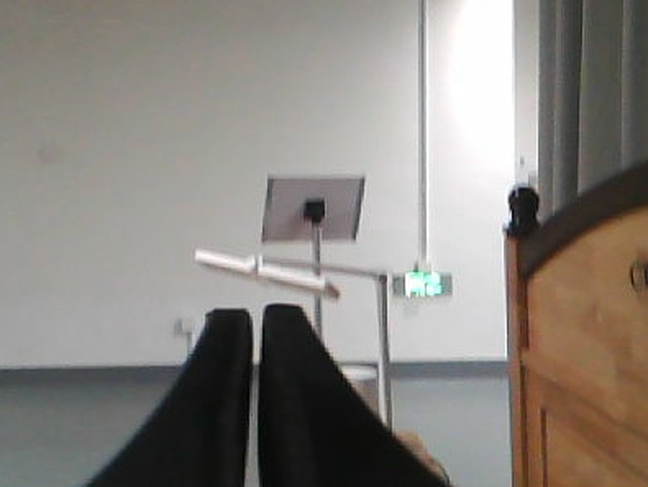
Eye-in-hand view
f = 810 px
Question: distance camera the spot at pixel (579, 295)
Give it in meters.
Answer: It's about 1.357 m away.

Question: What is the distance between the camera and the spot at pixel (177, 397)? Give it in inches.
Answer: Maybe 3.3 in.

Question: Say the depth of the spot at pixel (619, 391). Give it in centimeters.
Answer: Its depth is about 122.7 cm.

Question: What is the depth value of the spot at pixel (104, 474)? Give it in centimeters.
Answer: About 7.4 cm.

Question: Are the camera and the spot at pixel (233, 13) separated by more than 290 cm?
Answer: yes

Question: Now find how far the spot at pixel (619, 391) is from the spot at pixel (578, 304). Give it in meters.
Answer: Just about 0.178 m.

